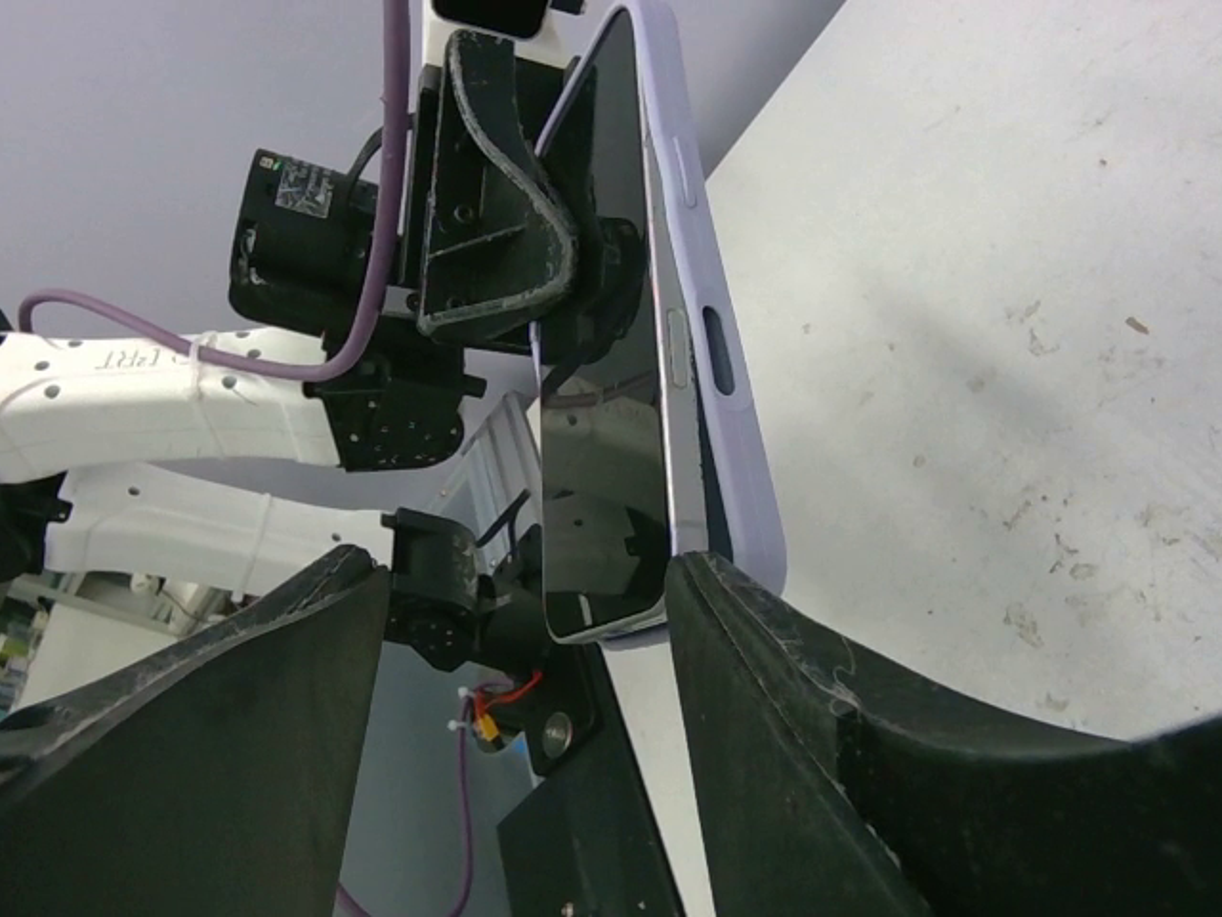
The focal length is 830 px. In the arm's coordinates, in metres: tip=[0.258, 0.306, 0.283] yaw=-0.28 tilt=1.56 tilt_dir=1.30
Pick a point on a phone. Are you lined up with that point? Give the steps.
Phone: pixel (655, 469)
Spot straight below the gripper: (1179, 824)
Error right in the picture ≈ 0.010 m, ignoring height (the point only appears left of the landing spot because of the viewpoint)
Error up in the picture ≈ 0.028 m
Picture right, in the arm's axes = (cos(yaw), sin(yaw)) = (cos(-0.28), sin(-0.28)) = (0.961, -0.276)
Picture up, in the arm's axes = (-sin(yaw), cos(yaw)) = (0.276, 0.961)
Move = error right × picture right + error up × picture up = 0.010 × (0.961, -0.276) + 0.028 × (0.276, 0.961) = (0.017, 0.024) m
New position = tip + move = (0.258, 0.306) + (0.017, 0.024) = (0.275, 0.330) m
Length of the move = √(0.017² + 0.024²) = 0.029 m
Lined up (within 0.02 m)? 0.029 ≥ 0.02, so no
